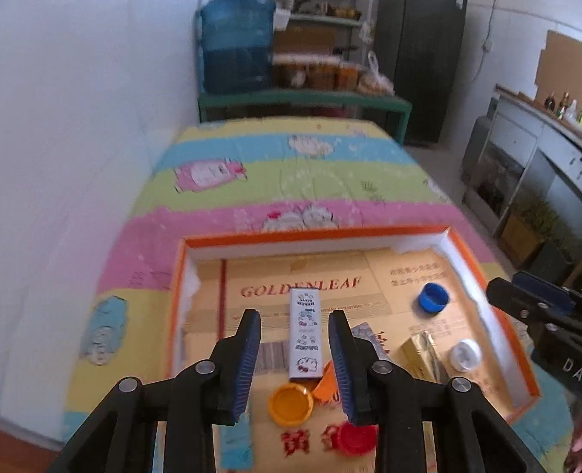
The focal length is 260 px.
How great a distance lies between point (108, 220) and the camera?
26.9 centimetres

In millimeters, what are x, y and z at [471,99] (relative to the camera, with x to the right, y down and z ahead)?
(1425, -1114, 1521)

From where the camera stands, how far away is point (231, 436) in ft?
0.429

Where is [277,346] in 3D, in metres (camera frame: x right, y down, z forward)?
(-0.011, 0.084, 0.190)

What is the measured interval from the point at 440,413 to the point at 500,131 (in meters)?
1.506

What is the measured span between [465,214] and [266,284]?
4.727ft

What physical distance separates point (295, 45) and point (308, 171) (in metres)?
0.759

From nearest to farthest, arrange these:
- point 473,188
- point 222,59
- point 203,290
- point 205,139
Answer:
point 203,290
point 205,139
point 222,59
point 473,188

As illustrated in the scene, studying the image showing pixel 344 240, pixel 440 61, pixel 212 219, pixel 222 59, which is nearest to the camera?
pixel 344 240

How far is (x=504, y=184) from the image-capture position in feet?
3.536

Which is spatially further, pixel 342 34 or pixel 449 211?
pixel 342 34

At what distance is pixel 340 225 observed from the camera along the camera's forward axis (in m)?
0.309

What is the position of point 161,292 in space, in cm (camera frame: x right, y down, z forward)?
(-12.5, 5.3, 22.7)

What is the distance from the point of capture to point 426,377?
16.2cm

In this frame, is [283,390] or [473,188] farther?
[473,188]

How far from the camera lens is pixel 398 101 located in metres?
0.886

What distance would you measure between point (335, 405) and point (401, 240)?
0.189m

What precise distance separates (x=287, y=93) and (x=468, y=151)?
135.2cm

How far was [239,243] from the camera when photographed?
250 mm

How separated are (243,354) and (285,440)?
0.112 m

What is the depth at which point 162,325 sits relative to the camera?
20.3 centimetres

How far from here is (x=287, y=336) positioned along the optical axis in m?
0.197

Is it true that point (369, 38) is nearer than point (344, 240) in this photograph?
No
